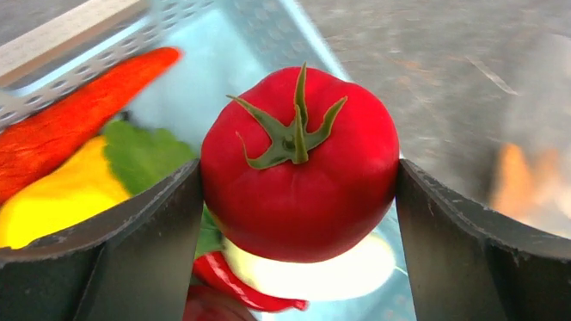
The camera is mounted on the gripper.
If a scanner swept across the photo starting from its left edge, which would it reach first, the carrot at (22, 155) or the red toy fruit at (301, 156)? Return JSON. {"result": "the carrot"}
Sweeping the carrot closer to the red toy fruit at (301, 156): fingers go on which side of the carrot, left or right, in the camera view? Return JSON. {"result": "left"}
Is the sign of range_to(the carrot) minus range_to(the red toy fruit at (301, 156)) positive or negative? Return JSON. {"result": "positive"}
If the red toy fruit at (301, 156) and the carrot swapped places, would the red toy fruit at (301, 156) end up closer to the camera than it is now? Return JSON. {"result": "no"}
